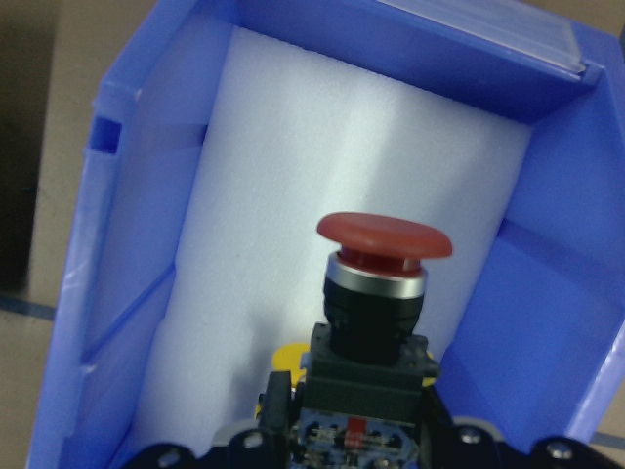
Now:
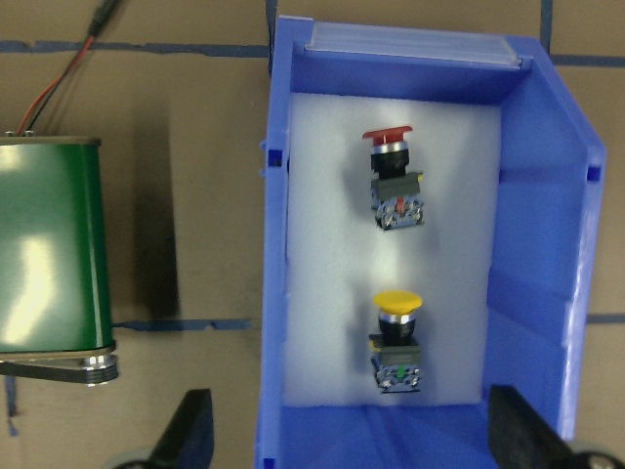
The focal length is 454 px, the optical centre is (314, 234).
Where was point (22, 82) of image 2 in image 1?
out of view
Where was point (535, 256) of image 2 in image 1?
[515, 369]
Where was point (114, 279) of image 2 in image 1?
out of view
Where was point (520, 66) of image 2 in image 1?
[580, 77]
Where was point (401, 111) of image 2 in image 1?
[388, 98]
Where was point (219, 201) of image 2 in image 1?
hidden
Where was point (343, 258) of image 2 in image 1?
[252, 283]
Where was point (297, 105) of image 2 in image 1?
[236, 46]
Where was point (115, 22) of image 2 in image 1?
out of view
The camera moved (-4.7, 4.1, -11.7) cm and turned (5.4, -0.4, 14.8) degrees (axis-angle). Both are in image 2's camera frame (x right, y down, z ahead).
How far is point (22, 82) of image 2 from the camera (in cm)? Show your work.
Match in image 1: out of view, so can't triangulate
Depth by eye ≈ 37.9 cm
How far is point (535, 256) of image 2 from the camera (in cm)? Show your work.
Match in image 1: (515, 369)
Lens distortion: small
Without the rotation = (515, 369) rotated by (-5.4, 0.4, -14.8) degrees = (559, 358)
Shift in y = 358 − 256 = 102 px
Pixels from centre = 358 − 234 = 124 px
Depth = (focal length × move down − pixels from centre × move ahead) / shift = (454 × 4.1 − 124 × (-11.7)) / 102 = (1861.4 − (-1450.8)) / 102 = 3312.2 / 102 = 32.5 cm
